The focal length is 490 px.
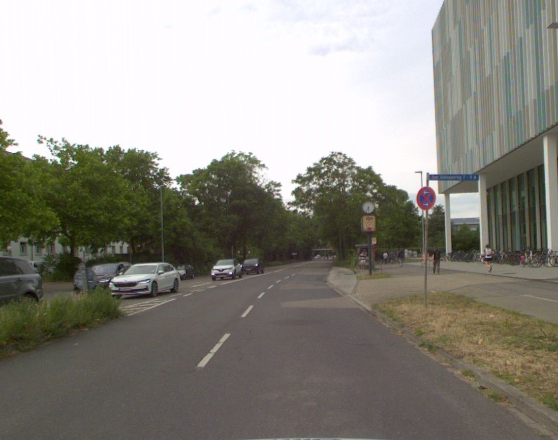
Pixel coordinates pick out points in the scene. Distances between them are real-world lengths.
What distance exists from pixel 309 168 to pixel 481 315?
59365 millimetres

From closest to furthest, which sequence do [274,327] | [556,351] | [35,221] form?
[556,351]
[274,327]
[35,221]

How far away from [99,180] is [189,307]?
88.6ft

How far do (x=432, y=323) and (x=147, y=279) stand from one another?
1430cm

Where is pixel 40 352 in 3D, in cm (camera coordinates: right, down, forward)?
(-421, 232, 873)

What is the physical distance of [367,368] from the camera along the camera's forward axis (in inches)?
262

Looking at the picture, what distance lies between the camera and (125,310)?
52.8 ft

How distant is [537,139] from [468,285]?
1558 centimetres

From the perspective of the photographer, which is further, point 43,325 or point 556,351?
point 43,325

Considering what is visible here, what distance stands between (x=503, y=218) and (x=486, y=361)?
48860mm

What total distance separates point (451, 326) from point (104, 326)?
7.95 metres

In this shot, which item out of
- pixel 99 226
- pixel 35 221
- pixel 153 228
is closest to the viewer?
pixel 35 221

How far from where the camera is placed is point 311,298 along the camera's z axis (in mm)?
19019

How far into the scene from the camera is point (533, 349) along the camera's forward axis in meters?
6.72

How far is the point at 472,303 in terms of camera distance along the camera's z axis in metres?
13.0

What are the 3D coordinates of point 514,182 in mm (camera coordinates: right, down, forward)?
(23331, -3587, 48392)

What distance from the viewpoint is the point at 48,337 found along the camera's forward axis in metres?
9.62

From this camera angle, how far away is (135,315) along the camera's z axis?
1452 centimetres

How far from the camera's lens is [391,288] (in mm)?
22532

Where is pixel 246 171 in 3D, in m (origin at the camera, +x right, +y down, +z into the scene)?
(-4.33, -6.36, 66.82)

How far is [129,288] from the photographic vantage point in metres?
20.7

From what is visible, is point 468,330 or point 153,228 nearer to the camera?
point 468,330

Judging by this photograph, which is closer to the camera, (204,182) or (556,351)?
(556,351)
